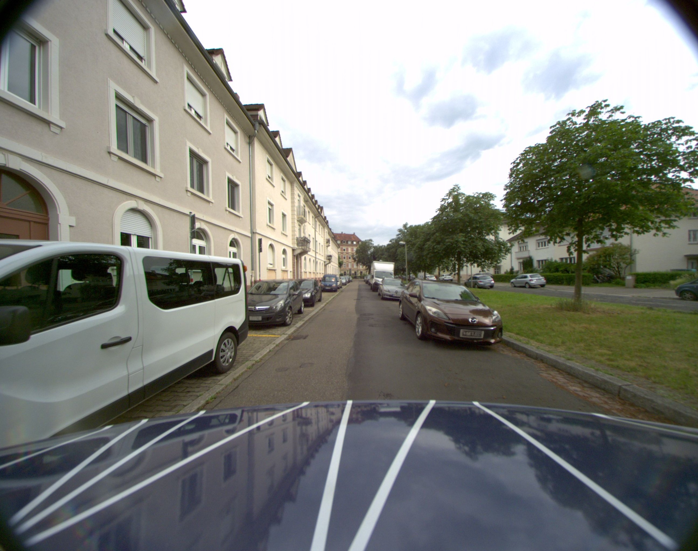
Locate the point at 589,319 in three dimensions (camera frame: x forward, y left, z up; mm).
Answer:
(6458, -6310, -1080)

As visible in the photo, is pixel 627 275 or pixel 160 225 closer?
pixel 160 225

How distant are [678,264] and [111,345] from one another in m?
38.6

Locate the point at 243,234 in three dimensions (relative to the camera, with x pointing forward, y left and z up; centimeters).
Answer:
(1348, 586, 239)

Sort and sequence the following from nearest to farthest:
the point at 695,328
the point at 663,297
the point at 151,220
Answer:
the point at 695,328, the point at 151,220, the point at 663,297

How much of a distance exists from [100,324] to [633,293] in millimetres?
24201

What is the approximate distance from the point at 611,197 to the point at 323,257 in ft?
119

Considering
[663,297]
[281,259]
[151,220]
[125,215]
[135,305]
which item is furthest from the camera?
[281,259]

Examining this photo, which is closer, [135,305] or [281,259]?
[135,305]

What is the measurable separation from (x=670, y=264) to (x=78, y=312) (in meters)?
38.3

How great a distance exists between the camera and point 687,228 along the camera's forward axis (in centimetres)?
2272

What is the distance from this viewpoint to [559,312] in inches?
293

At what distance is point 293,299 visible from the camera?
334 inches

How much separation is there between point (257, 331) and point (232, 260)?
697 centimetres

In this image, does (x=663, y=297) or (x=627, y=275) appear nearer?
(x=663, y=297)

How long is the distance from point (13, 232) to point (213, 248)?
6.15 m

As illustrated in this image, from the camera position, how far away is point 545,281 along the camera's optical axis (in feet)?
82.4

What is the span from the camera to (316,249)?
34386mm

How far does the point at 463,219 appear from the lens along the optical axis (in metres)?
16.4

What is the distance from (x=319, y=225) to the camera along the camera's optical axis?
37.7 metres

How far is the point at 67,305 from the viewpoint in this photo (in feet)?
6.97

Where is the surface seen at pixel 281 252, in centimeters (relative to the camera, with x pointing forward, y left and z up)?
(1916, 540, 202)

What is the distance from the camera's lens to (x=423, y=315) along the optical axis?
5.39 metres
